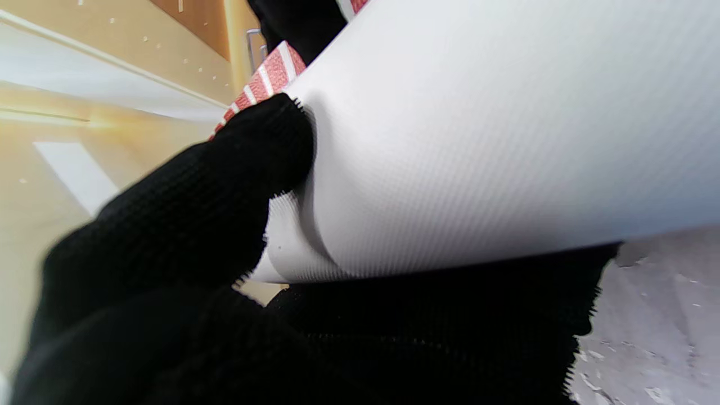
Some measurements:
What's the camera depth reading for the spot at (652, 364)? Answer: 162 mm.
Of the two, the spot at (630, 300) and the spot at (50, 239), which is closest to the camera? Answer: The spot at (630, 300).
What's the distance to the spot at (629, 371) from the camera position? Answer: 173 mm.
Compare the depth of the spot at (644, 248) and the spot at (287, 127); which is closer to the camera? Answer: The spot at (287, 127).
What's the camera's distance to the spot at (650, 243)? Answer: 153 mm.
